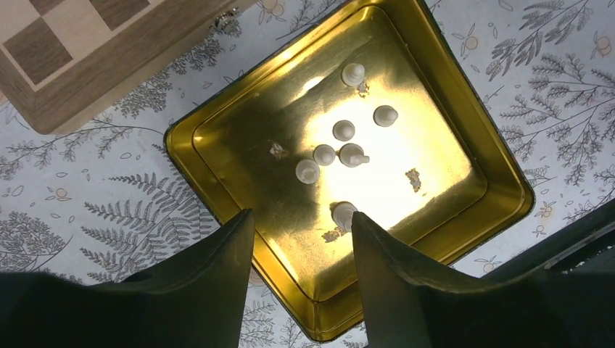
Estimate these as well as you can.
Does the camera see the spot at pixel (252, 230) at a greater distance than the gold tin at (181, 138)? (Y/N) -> N
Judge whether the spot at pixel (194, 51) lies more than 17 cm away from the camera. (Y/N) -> Y
